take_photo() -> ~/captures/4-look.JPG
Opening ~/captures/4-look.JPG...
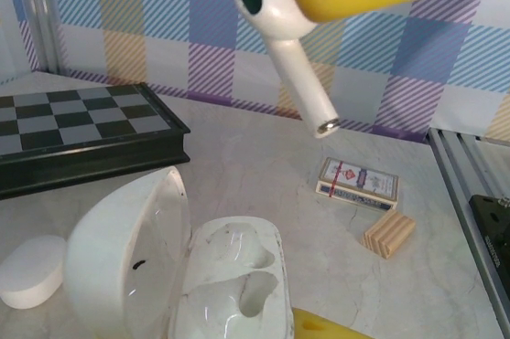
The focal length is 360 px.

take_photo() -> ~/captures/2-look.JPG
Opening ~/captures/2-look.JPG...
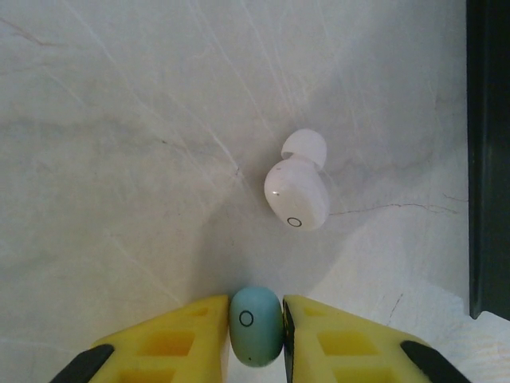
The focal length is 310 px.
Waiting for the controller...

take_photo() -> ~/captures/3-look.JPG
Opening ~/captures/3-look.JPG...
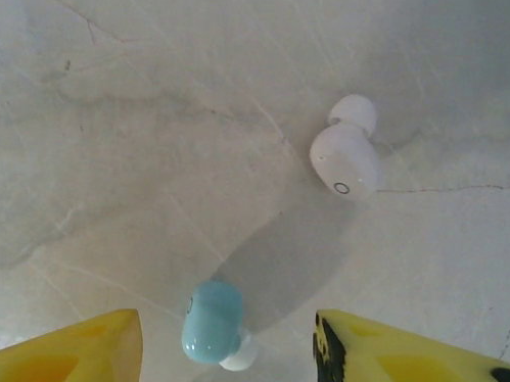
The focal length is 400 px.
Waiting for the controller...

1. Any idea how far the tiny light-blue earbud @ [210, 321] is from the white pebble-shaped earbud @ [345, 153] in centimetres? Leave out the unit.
5
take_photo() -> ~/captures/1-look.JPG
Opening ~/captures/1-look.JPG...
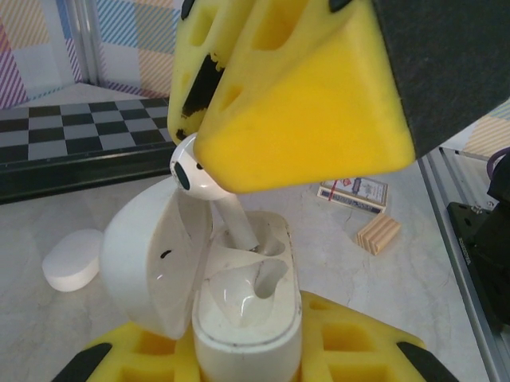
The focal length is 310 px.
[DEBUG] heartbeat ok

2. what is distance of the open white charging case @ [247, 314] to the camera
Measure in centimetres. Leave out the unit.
6
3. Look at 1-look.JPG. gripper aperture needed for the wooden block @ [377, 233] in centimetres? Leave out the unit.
3
